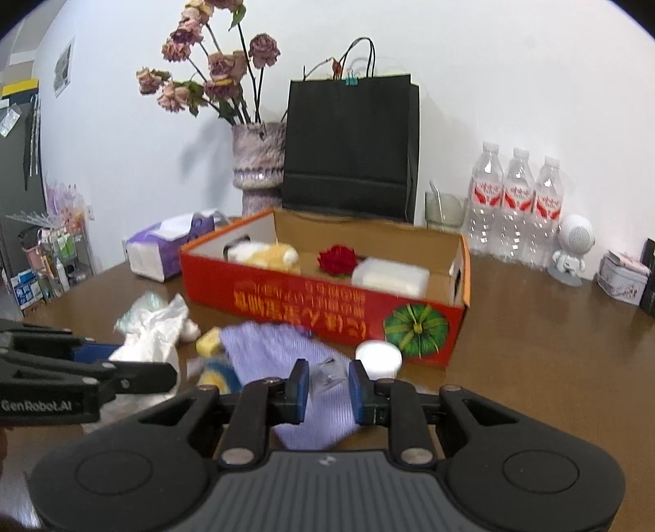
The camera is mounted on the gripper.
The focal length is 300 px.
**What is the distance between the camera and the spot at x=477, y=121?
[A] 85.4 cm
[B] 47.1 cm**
B

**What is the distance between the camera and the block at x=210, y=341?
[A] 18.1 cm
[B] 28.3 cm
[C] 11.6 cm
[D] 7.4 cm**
B

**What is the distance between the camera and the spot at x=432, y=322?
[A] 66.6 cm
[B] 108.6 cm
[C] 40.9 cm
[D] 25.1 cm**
D

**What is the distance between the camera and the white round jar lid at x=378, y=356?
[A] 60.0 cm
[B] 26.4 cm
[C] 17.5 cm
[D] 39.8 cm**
B

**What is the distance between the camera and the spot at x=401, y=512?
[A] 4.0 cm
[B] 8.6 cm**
A

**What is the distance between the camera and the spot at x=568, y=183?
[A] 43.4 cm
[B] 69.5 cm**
A

